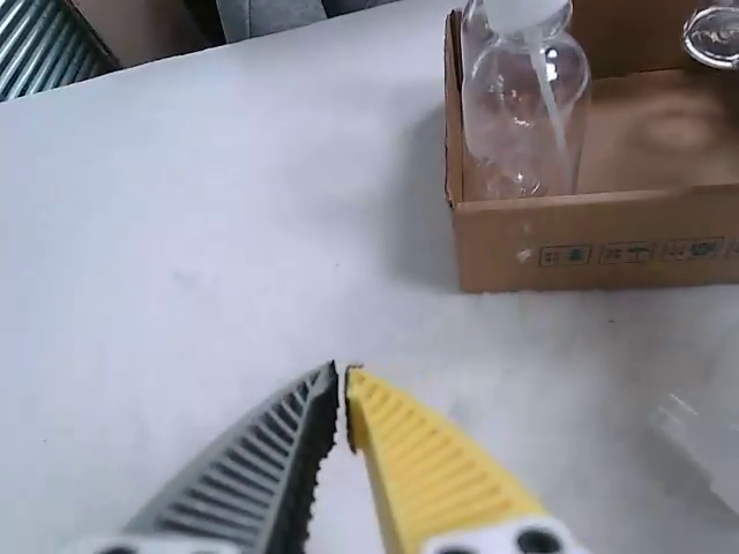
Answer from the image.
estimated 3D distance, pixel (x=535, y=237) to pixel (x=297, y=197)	156 millimeters.
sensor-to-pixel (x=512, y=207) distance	204 millimeters.
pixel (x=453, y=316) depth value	247 millimeters.
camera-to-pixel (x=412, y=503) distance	88 millimeters.
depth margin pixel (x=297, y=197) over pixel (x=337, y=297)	51 millimeters.
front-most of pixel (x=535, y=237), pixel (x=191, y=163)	Pixel (x=535, y=237).
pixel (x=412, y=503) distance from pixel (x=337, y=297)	184 millimeters.
